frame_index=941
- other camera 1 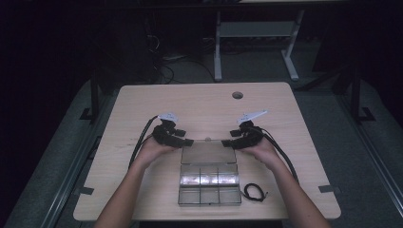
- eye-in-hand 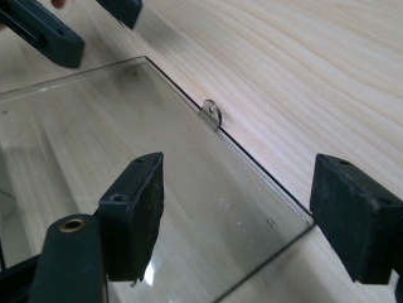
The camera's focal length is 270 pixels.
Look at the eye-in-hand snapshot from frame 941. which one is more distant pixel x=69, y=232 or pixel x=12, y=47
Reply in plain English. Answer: pixel x=12, y=47
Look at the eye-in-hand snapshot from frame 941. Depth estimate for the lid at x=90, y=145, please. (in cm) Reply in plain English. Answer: 19.4 cm or so.
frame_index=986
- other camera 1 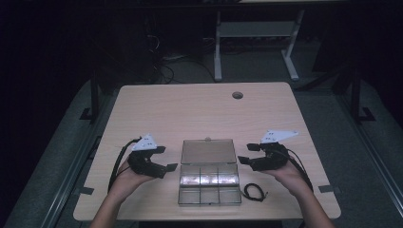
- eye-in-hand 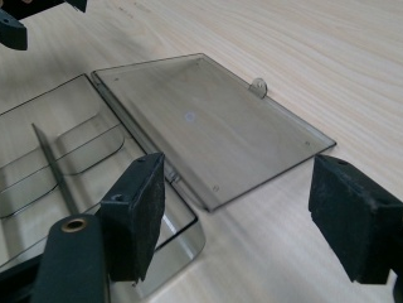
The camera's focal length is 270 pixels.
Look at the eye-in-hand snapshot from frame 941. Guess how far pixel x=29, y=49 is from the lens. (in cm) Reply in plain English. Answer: Roughly 28.5 cm.
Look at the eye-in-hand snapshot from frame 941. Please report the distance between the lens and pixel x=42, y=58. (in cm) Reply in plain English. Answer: About 27.1 cm.
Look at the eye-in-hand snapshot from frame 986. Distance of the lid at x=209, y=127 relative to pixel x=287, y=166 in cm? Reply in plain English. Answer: About 7.8 cm apart.
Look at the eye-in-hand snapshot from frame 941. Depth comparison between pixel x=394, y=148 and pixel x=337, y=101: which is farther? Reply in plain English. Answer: pixel x=337, y=101
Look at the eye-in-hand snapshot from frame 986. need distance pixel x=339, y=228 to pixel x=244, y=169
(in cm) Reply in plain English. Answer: It comes to 13.1 cm.
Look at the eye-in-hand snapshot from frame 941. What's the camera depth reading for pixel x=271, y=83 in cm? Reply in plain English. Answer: It's roughly 18.7 cm from the lens.
